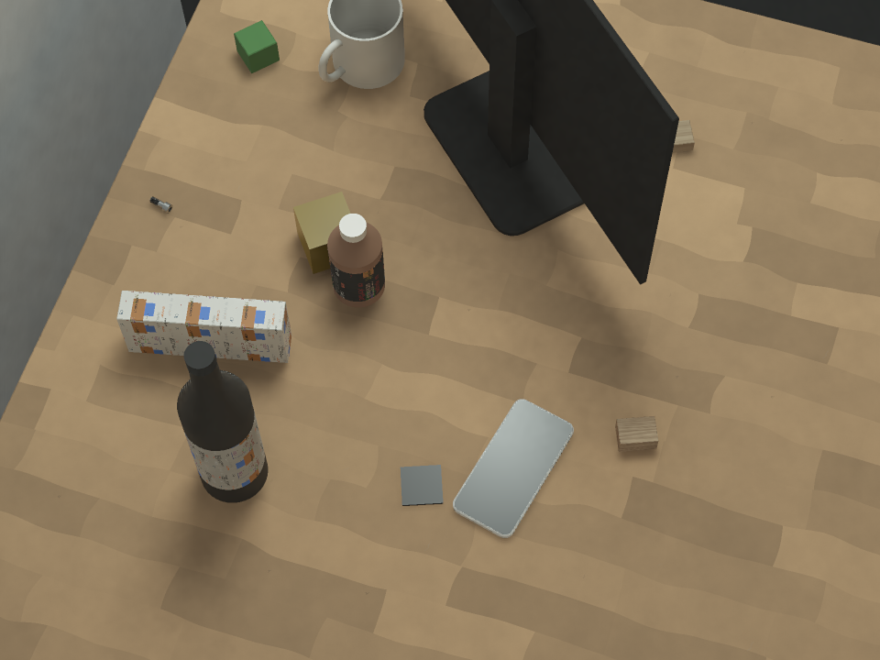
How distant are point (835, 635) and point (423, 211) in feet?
2.25

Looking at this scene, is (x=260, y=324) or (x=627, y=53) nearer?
(x=627, y=53)

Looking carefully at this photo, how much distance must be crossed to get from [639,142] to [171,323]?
0.56 m

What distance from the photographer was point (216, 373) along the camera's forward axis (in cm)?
174.6

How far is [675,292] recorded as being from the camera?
82.12 inches

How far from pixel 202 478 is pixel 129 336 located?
195 millimetres

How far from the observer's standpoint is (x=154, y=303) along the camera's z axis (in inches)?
78.30

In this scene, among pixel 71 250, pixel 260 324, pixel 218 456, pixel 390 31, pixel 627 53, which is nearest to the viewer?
pixel 627 53

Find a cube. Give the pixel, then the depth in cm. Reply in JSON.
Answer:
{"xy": [257, 47], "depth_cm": 219.8}

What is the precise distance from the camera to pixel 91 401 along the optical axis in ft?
6.66

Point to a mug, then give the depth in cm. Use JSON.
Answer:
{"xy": [365, 54], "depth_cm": 215.1}

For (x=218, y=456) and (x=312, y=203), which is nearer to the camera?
(x=218, y=456)

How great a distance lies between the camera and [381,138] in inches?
85.99

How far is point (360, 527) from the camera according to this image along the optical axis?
1.96 m

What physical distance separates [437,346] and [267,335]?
20.3cm

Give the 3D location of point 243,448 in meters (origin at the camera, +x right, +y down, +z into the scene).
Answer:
(-0.206, 0.124, 1.860)

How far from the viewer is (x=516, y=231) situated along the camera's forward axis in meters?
2.11

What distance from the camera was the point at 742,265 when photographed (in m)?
2.10

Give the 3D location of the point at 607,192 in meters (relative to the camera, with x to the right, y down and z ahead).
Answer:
(0.184, -0.152, 1.955)
